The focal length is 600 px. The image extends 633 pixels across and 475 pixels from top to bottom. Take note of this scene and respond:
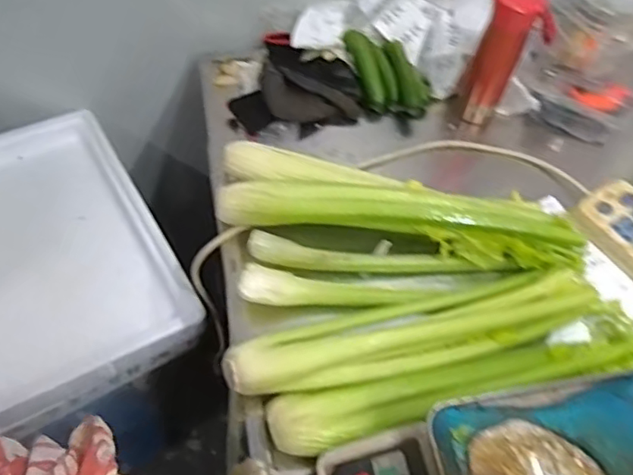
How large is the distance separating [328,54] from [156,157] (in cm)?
41.8

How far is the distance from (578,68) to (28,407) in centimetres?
86.4

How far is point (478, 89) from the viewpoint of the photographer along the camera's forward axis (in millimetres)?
887

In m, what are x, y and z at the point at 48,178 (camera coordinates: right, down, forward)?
(-0.434, -0.095, 0.948)

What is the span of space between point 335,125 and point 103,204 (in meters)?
0.393

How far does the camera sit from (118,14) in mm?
1152

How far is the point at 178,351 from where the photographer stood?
2.694 feet

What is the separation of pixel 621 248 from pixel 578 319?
115mm

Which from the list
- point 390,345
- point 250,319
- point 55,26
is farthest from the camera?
point 55,26

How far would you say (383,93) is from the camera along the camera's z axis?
902 mm

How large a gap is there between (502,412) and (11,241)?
739mm

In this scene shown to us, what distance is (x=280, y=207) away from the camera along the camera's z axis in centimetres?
71.7

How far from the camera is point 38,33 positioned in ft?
3.563

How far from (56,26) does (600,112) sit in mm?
946

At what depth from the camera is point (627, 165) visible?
1.024 metres

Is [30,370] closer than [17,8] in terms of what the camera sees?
Yes

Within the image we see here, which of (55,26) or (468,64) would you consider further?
(55,26)

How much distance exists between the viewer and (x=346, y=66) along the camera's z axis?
0.923m

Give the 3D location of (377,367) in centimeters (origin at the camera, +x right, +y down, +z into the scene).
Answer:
(6.2, 13.5, 62.1)

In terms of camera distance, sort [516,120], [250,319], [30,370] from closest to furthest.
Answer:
[250,319] < [30,370] < [516,120]

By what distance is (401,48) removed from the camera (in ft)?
3.052

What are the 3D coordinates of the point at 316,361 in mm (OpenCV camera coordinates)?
(-1, 126, 607)

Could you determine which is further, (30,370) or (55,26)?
(55,26)
